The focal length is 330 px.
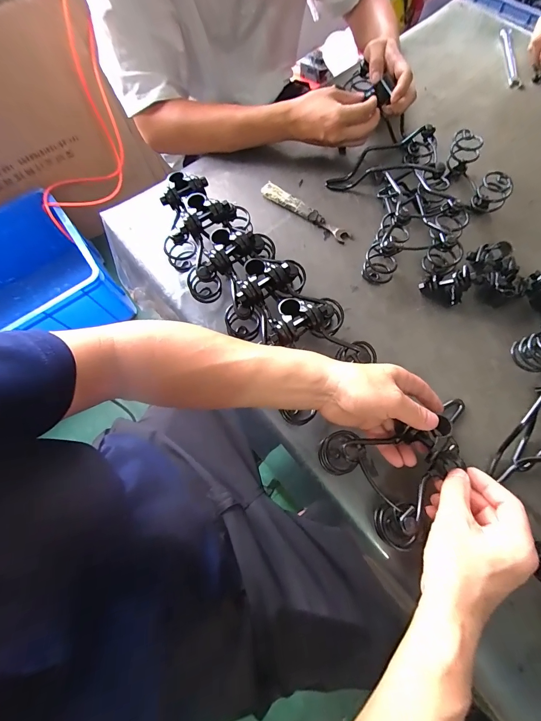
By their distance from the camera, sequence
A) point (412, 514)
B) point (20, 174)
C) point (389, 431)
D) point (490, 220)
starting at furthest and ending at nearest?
point (20, 174), point (490, 220), point (389, 431), point (412, 514)

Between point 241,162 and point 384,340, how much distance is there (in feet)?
1.319

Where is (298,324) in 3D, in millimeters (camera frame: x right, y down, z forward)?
(34, -42, 370)

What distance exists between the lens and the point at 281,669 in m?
0.418

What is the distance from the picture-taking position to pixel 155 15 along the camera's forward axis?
481 millimetres

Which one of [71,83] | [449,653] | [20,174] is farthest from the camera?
[20,174]

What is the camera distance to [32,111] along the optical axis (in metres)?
1.035

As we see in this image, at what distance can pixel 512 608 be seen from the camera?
337mm

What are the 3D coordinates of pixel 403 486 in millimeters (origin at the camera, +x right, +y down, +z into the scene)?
(151, 140, 372)

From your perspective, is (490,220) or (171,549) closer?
(171,549)

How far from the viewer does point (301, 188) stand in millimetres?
535

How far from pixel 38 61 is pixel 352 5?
0.897 metres

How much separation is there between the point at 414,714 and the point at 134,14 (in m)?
0.874

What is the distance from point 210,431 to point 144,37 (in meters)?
0.653

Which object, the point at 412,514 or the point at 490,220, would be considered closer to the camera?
the point at 412,514

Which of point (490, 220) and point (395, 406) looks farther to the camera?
point (490, 220)

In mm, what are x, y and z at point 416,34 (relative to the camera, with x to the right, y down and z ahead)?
(312, -696, 639)

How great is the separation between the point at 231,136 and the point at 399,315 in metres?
0.410

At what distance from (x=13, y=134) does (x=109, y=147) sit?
0.274 m

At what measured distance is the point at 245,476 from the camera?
1.696 feet

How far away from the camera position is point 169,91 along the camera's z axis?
536mm

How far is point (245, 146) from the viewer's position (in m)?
0.554

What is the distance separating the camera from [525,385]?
388mm
